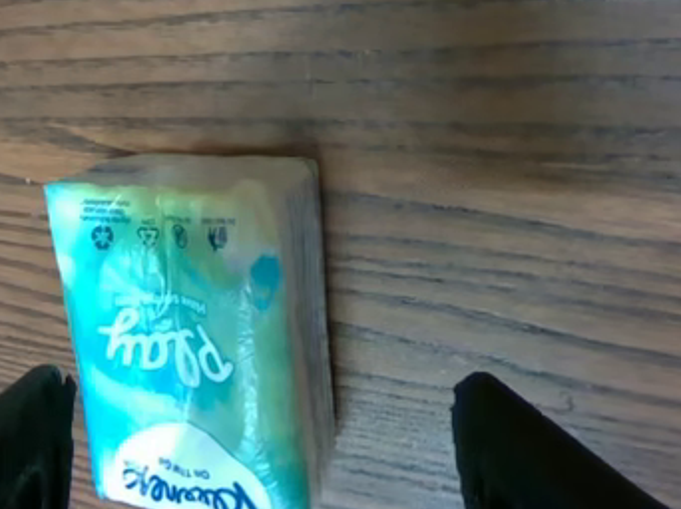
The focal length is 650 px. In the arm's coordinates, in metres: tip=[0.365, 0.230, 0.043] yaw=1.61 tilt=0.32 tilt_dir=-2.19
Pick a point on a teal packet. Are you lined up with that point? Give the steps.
Teal packet: pixel (188, 231)
Going straight down, the gripper lands at: (331, 291)
Error right in the picture ~ -0.023 m
Error up in the picture ~ 0.017 m
Picture right, in the arm's axes = (cos(yaw), sin(yaw)) = (cos(1.61), sin(1.61)) = (-0.039, 0.999)
Picture up, in the arm's axes = (-sin(yaw), cos(yaw)) = (-0.999, -0.039)
Move = error right * picture right + error up * picture up = -0.023 * (-0.039, 0.999) + 0.017 * (-0.999, -0.039) = (-0.016, -0.024) m
Goal = tip + move = (0.365, 0.230) + (-0.016, -0.024) = (0.349, 0.206) m
Length of the move = sqrt((-0.016)**2 + (-0.024)**2) = 0.029 m
Lined up (within 0.02 m)? 0.029 >= 0.02, so no
